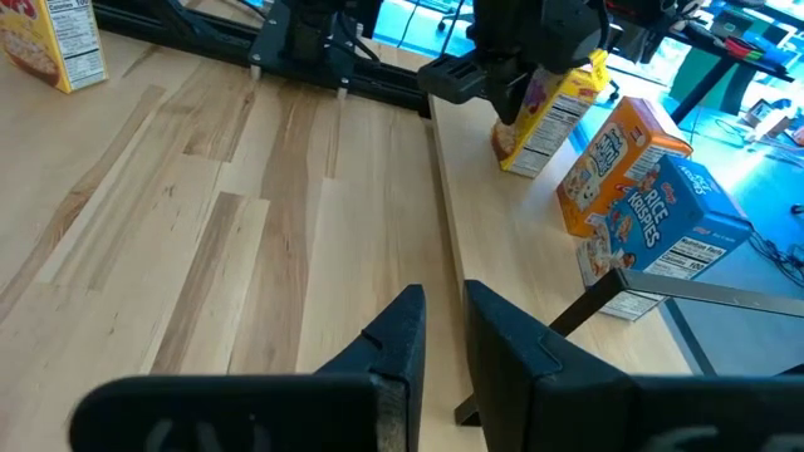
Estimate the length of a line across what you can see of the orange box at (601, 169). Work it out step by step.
Physical span ≈ 12.6 cm
Edge pixels: (560, 204), (668, 116)
Span in pixels = √((668 - 560)² + (204 - 116)²) = 139 px
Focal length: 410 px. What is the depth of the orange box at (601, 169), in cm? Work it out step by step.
Distance = focal length × physical span / span in pixels = 410 × 12.6 / 139 = 37.2 cm
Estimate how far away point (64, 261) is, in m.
0.280
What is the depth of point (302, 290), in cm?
32.4
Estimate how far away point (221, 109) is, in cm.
44.0
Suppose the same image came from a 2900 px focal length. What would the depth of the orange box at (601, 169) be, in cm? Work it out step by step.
Distance = focal length × physical span / span in pixels = 2900 × 12.6 / 139 = 262.9 cm
